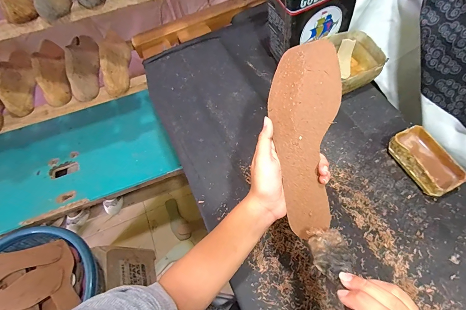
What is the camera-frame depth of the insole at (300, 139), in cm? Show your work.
Edges: (304, 44), (304, 239)
Actual size across the view ≈ 23.5 cm
Size in the image = 239 - 44 = 195 px
Focal length ≈ 260 px
Depth = focal length × actual size / size in the image = 260 × 23.5 / 195 = 31.3 cm
